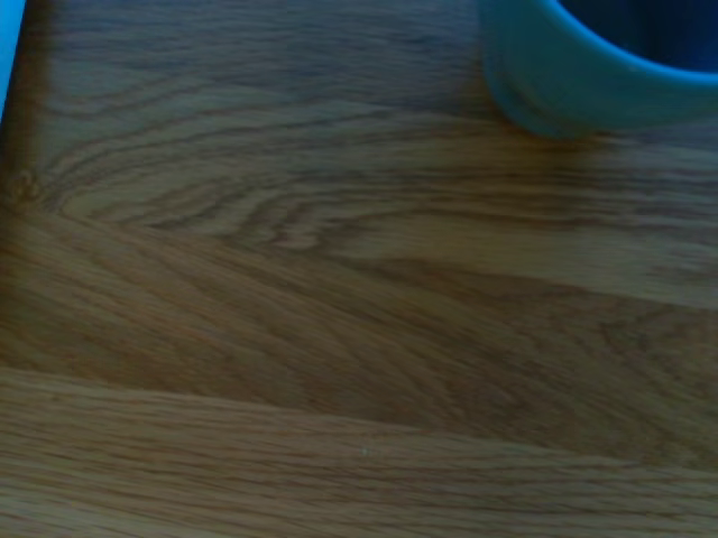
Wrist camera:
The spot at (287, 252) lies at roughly 28.8 centimeters from the camera.
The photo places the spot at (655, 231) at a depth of 28.6 centimeters.
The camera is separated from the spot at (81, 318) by 28.8 centimeters.
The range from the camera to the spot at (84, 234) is 28.9 centimeters.
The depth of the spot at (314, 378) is 28.6 centimeters.
